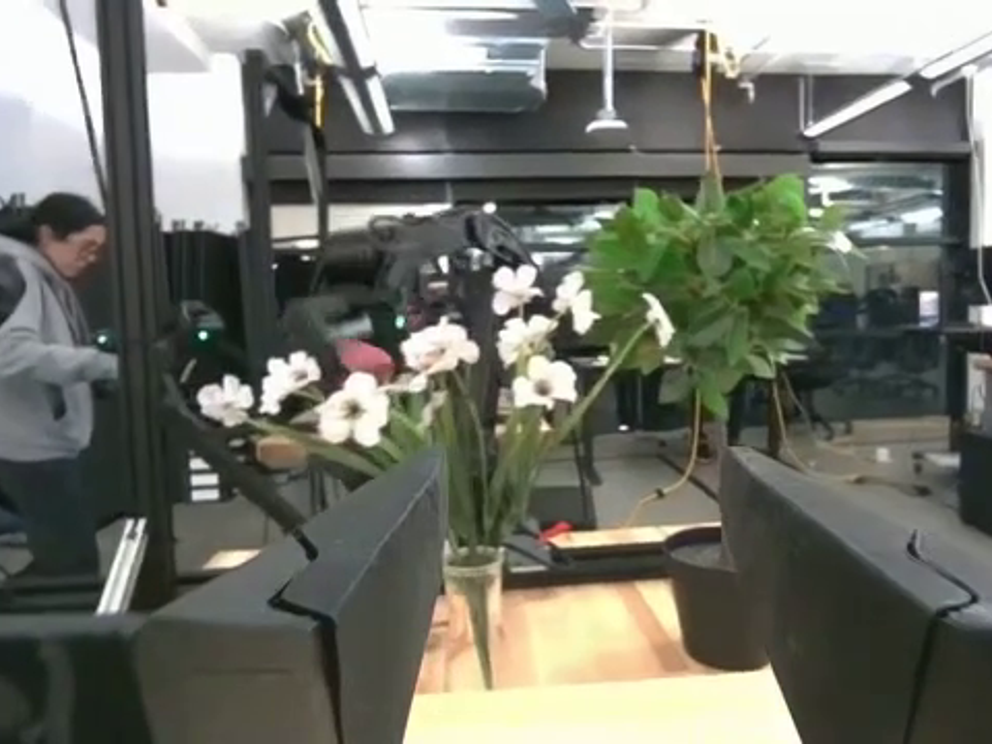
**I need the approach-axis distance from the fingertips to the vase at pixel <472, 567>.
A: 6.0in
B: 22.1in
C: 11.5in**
C: 11.5in

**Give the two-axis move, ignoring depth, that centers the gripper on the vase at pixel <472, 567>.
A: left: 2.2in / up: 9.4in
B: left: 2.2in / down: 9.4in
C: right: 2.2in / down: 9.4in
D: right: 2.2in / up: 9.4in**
B: left: 2.2in / down: 9.4in

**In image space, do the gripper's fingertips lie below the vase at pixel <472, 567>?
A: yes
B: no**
B: no

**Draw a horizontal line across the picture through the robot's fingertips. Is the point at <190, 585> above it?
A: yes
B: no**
B: no

